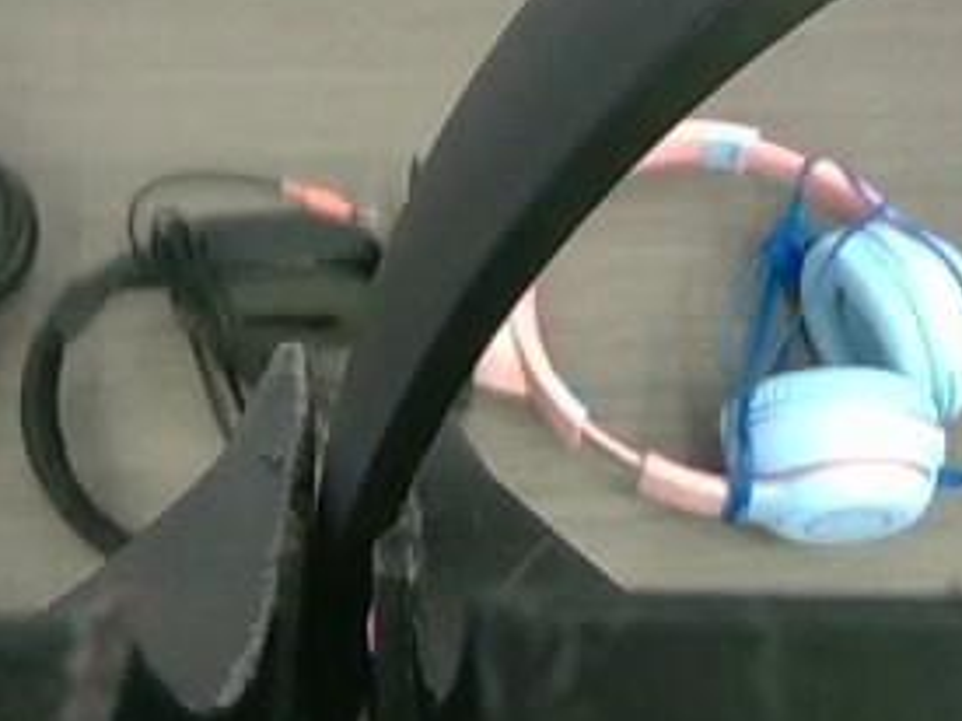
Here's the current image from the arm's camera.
**Question:** Looking at this image, is the earcup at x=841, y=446 too wide for a gripper whose fingers open to 20cm? (Y/N)
**Answer:** N

**Question:** Move the earcup, not the camera: which way, horizontally, gets it centred in the image?
**Answer:** left

